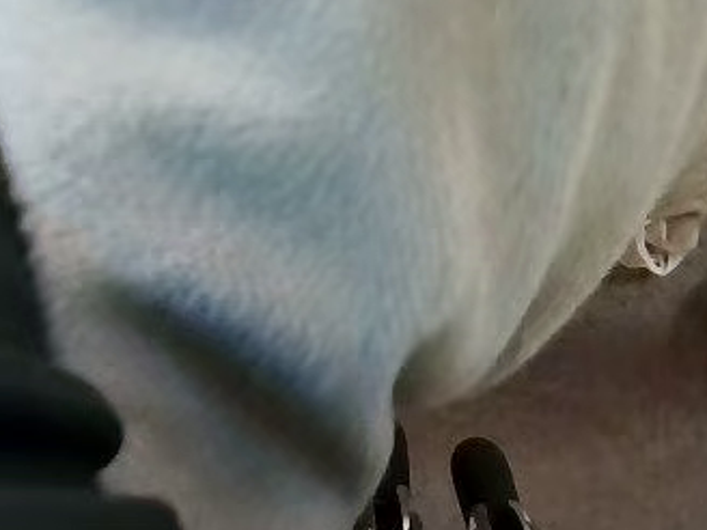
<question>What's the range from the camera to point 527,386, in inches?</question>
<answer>13.6 inches</answer>
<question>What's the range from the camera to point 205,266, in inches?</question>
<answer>3.1 inches</answer>
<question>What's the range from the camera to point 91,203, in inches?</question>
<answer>3.0 inches</answer>
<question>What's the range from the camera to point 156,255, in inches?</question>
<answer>3.0 inches</answer>
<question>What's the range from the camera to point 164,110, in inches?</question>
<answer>3.1 inches</answer>
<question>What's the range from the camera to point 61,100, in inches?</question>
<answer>3.0 inches</answer>
